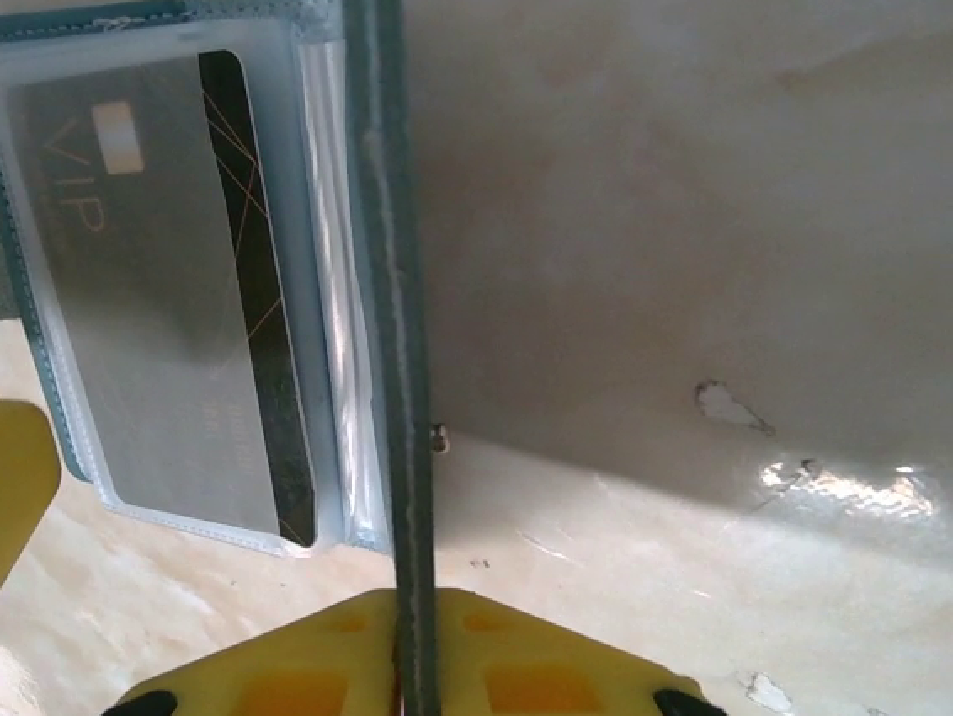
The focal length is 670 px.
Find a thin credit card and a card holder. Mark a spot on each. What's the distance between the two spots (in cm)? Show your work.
Thin credit card: at (138, 160), depth ≈ 11.2 cm
Card holder: at (165, 135), depth ≈ 10.8 cm
Offset across the image ≈ 0.7 cm
Depth offset = 11.2 − 10.8 = 0.4 cm
Distance = √(offset across the image² + depth offset²) = √(0.7² + 0.4²) = 0.8 cm
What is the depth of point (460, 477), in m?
0.124
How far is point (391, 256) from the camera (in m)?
0.074
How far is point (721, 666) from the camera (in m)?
0.115
